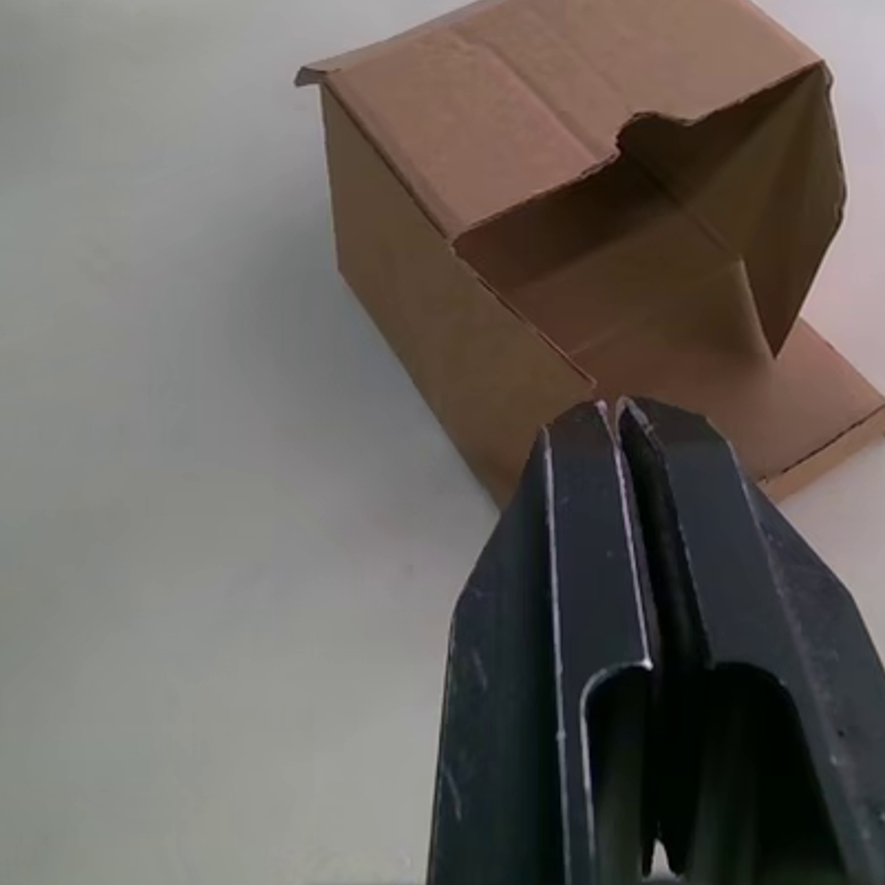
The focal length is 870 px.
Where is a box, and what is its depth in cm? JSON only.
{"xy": [585, 168], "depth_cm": 18.7}
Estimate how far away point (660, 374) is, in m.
0.24
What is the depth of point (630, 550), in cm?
6.6
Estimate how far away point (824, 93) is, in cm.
20.2
